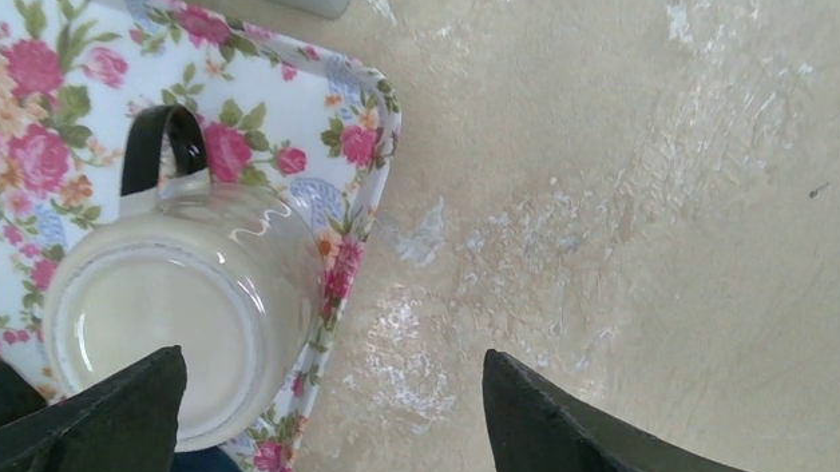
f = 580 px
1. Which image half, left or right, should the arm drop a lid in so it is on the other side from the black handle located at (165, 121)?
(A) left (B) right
B
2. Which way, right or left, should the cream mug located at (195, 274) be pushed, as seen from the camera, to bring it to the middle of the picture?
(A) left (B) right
B
